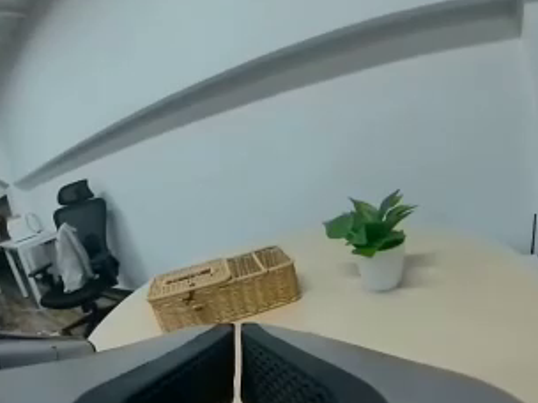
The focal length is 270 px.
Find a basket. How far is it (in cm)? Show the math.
Pixel: (225, 288)
Opposite edges: (152, 308), (297, 273)
Apparent size = sqrt((297 - 152)**2 + (308 - 273)**2) = 149 px
True size ~ 30.3 cm
Depth = focal length * true size / apparent size = 270 * 30.3 / 149 = 54.9 cm
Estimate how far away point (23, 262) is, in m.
2.43
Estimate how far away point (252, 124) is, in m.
1.41
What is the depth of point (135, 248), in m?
2.14
